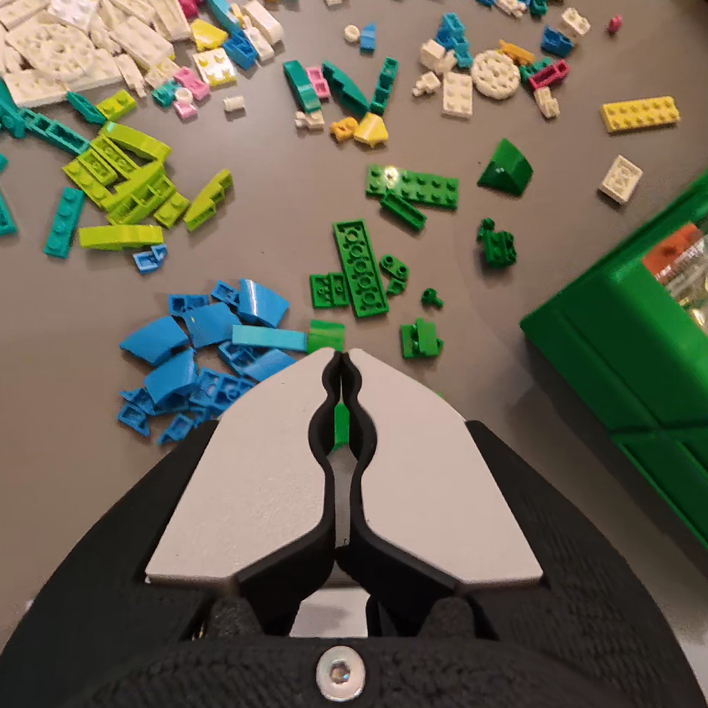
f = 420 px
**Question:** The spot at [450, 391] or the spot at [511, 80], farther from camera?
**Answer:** The spot at [511, 80].

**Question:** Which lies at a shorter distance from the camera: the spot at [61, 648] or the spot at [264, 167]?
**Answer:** The spot at [61, 648].

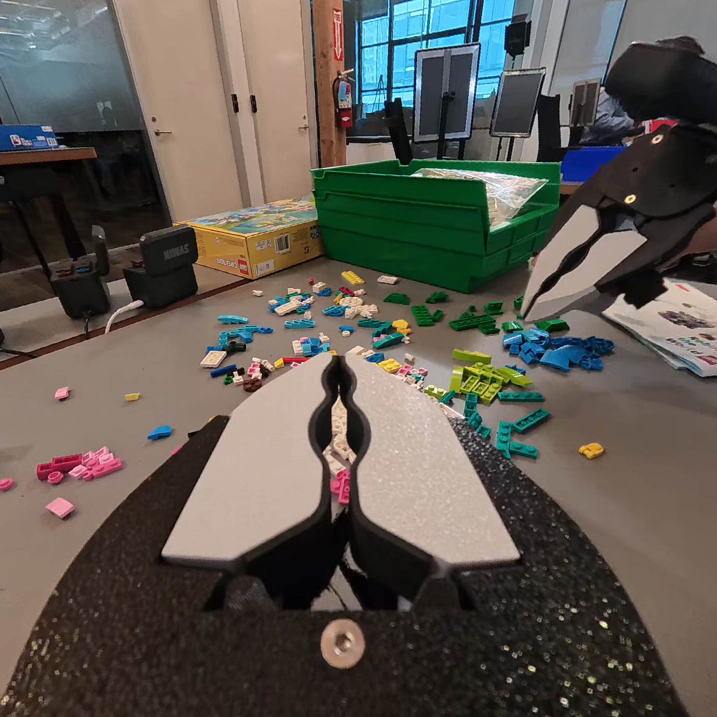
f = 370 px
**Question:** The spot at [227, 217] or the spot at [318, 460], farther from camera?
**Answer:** The spot at [227, 217].

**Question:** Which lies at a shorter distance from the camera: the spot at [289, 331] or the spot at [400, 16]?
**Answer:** The spot at [289, 331].

